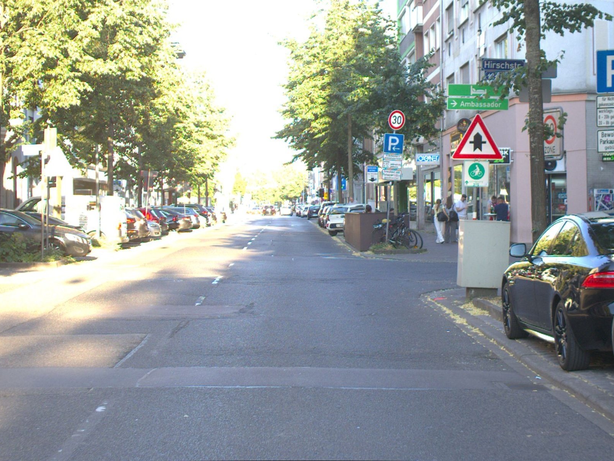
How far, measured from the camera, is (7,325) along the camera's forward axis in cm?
1705

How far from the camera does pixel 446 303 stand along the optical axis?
20980mm

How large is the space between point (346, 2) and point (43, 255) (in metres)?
35.0

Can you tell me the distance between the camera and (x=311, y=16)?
6740cm

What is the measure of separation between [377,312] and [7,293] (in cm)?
718

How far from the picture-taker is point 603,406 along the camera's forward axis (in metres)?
10.3

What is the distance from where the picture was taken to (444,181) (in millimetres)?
60581

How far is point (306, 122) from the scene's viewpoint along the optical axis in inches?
2753

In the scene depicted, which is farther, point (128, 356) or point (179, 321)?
point (179, 321)

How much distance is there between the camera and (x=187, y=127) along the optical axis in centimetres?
6726

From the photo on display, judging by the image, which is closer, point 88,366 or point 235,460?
point 235,460

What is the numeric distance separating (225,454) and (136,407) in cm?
201

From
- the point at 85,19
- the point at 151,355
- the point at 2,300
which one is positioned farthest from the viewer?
the point at 85,19

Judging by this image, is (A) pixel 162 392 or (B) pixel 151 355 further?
(B) pixel 151 355

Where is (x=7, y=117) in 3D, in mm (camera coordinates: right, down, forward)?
(-7653, -2874, 33536)

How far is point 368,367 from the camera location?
1291 cm

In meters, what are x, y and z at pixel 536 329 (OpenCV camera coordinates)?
(2.50, 1.07, 14.36)

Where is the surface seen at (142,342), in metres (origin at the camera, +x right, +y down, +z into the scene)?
(-1.82, 1.24, 14.56)

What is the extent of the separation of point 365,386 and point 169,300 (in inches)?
391

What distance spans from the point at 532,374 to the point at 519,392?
56.5 inches

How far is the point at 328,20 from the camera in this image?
6723 centimetres

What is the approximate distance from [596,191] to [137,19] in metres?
14.3

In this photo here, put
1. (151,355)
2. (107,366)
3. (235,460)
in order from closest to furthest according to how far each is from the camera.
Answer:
1. (235,460)
2. (107,366)
3. (151,355)
